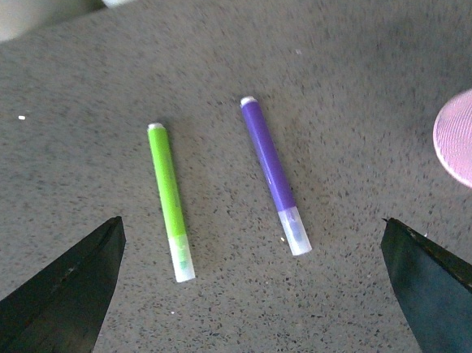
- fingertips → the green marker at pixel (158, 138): 7in
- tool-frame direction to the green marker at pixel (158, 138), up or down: down
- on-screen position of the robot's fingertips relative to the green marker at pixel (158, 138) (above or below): below
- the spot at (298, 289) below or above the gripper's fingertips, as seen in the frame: below
